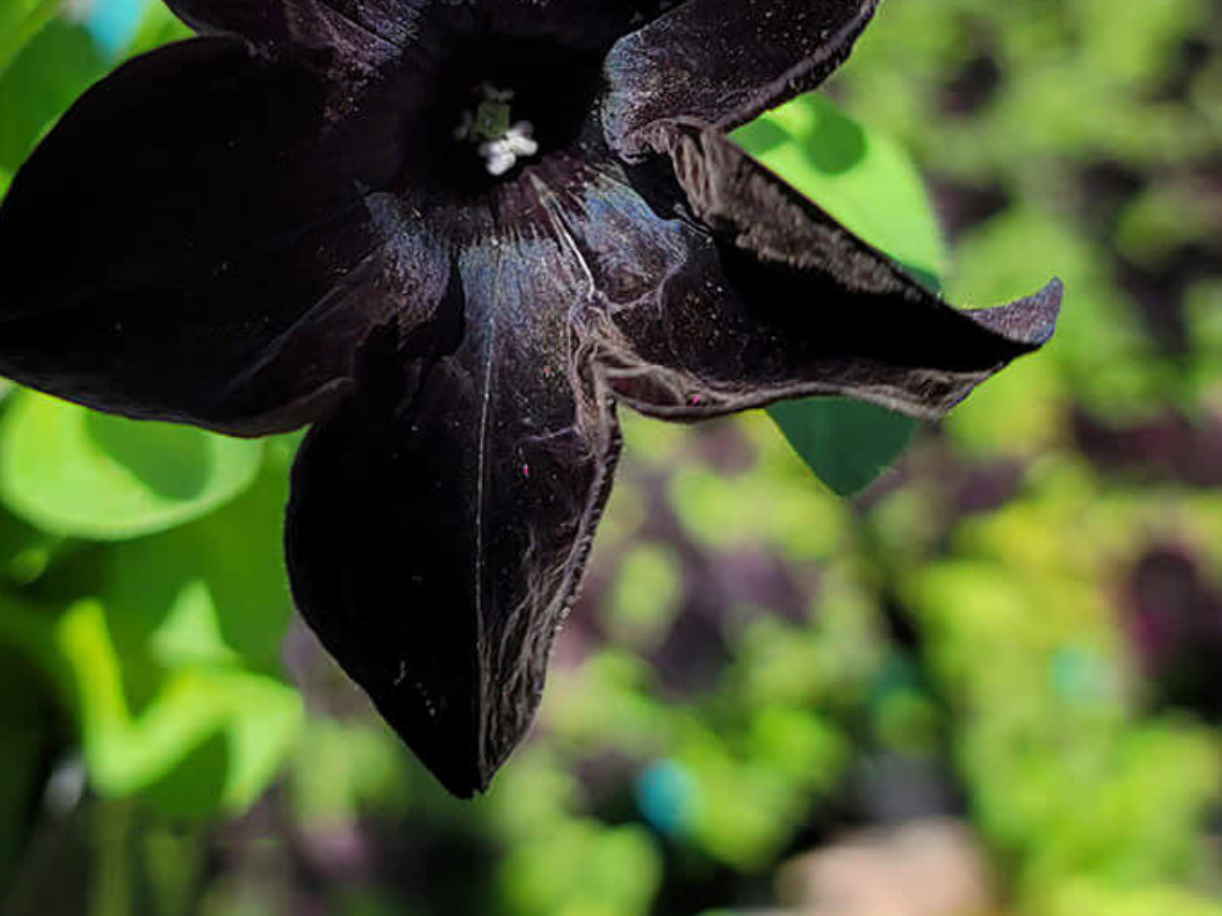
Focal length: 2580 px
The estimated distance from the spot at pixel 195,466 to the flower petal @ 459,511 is 2.1 centimetres.
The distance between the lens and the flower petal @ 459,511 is 15.8 centimetres.
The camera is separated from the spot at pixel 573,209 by 17.1 centimetres.
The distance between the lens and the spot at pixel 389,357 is 16.2 centimetres.
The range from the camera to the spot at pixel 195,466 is 17.0 centimetres.
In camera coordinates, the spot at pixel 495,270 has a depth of 16.9 centimetres.
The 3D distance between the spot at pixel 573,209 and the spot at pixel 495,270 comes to 0.7 centimetres.
